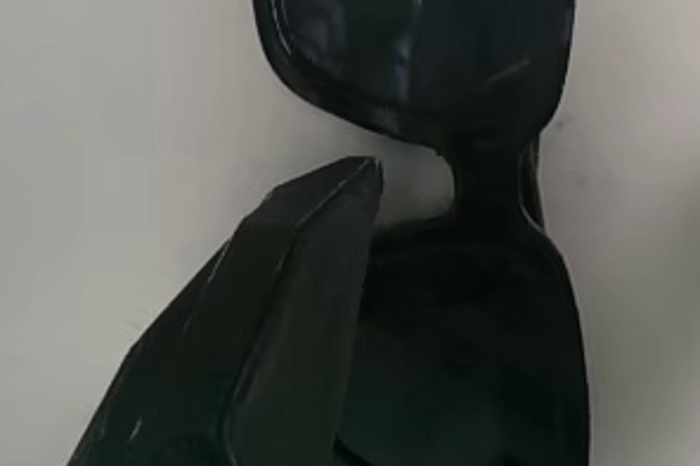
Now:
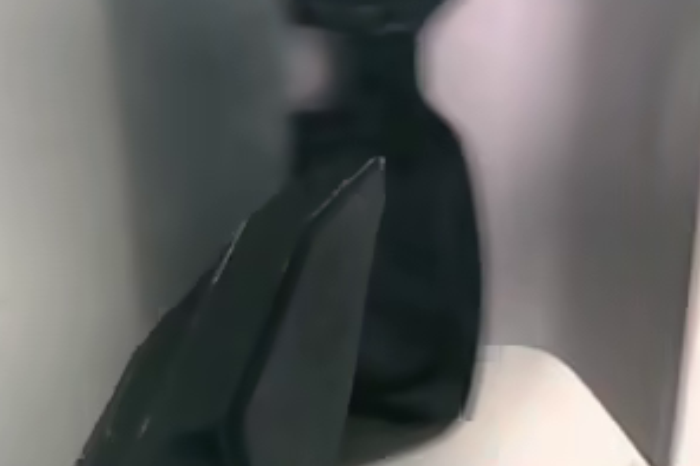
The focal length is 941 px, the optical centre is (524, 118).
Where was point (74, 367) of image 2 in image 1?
out of view
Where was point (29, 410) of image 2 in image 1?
out of view
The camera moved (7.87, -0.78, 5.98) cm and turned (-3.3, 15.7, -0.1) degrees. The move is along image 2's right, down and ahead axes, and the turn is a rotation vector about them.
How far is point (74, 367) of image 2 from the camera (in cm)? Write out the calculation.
Same point in image 1: out of view, so can't triangulate
Depth by eye: about 16.3 cm
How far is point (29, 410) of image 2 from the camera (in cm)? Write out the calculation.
Same point in image 1: out of view, so can't triangulate
Depth by eye: about 16.1 cm
